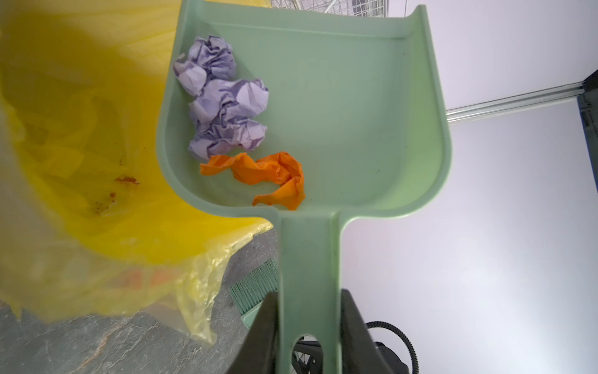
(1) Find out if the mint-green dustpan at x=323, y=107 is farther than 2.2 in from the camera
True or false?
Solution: True.
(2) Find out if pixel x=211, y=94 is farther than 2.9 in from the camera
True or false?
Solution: True.
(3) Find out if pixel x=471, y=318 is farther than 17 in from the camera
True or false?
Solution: True.
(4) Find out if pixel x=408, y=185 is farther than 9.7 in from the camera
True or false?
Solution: False.
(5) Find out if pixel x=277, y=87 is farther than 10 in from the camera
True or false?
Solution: False.
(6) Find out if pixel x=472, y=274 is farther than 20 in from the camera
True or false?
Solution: True.
